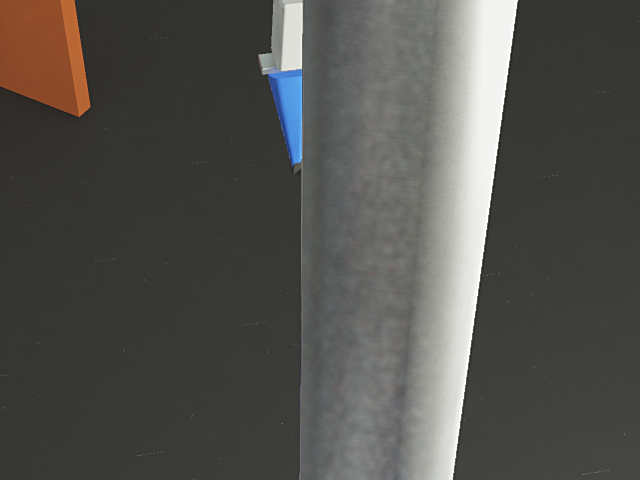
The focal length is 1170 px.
Query: If I'm looking through this camera, how far away is the spot at <19, 272> in meters? Reply in plain English.
Result: Maybe 2.05 m.
Query: i need the depth for the spot at <552, 27>
Measure in meters. Reply in plain English.
Result: Its depth is about 2.61 m.
Query: What's the camera depth reading for the spot at <366, 211> in meters? Reply in plain English.
Result: Its depth is about 0.41 m.
Query: Tell me how far it is between the spot at <522, 75> and the spot at <552, 27>. Measure in meters. Reply in plain English.
Result: About 0.20 m, straight-line.
Query: How far is the spot at <311, 95> located from the spot at <378, 247> in meters? Reply in plain English.
Result: It comes to 0.06 m.
